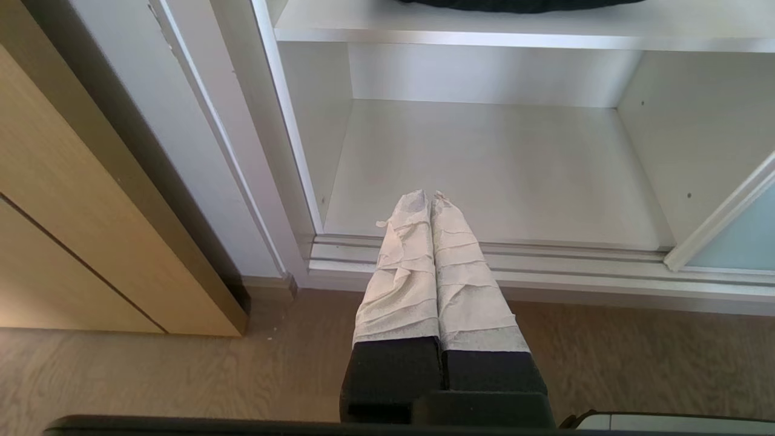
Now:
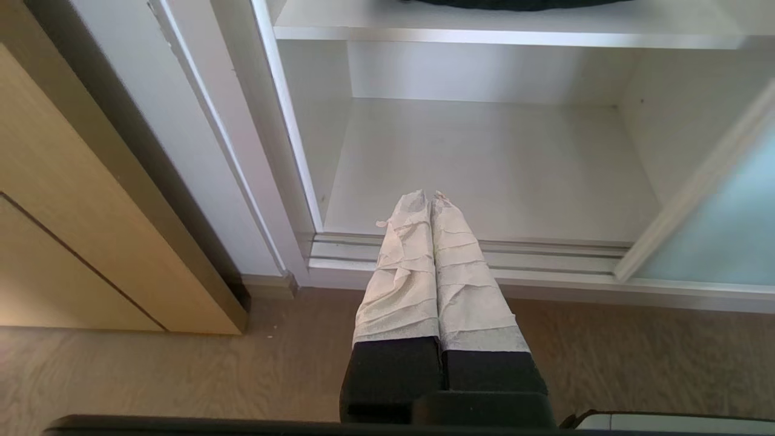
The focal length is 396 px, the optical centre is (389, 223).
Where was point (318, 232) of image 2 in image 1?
[318, 234]
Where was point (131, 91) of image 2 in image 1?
[132, 92]
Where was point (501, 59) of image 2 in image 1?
[502, 61]
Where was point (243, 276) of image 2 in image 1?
[243, 278]
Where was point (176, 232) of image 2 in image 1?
[176, 234]
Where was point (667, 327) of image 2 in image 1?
[668, 329]
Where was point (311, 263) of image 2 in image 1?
[311, 264]
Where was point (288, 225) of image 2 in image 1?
[288, 227]
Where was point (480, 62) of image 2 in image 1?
[481, 63]
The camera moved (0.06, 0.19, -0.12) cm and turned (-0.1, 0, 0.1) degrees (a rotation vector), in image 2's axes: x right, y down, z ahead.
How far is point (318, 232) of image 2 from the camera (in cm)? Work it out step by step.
Match in image 1: (318, 234)
Lens distortion: small
Without the rotation = (318, 234) rotated by (0.1, 0, -0.1) degrees = (318, 233)
Shift in y = 233 - 232 = 1 px, too small to triangulate
Depth: about 92.8 cm
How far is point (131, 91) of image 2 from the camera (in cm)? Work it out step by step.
Match in image 1: (132, 92)
Lens distortion: small
Without the rotation = (132, 92) rotated by (0.1, 0, -0.1) degrees = (132, 92)
Shift in x = 132 - 131 = 1 px, too small to triangulate
Depth: about 46.3 cm
